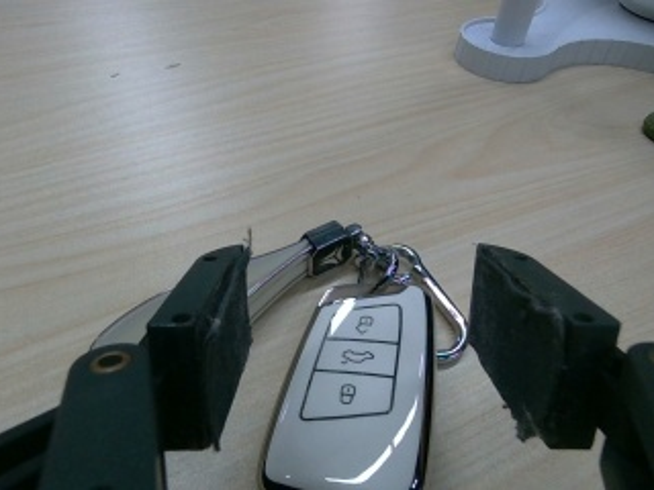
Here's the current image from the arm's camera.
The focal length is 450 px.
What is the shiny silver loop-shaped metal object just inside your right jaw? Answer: a carabiner-style clip
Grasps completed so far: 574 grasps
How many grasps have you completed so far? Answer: 574 grasps
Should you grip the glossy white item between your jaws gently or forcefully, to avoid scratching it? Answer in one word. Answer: Gently
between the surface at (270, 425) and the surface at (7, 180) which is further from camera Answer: The surface at (7, 180).
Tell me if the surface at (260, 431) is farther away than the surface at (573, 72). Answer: No.
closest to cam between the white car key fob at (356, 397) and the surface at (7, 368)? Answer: The white car key fob at (356, 397).
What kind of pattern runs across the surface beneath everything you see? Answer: light wood grain
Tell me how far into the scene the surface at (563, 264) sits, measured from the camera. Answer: 17.0 cm.
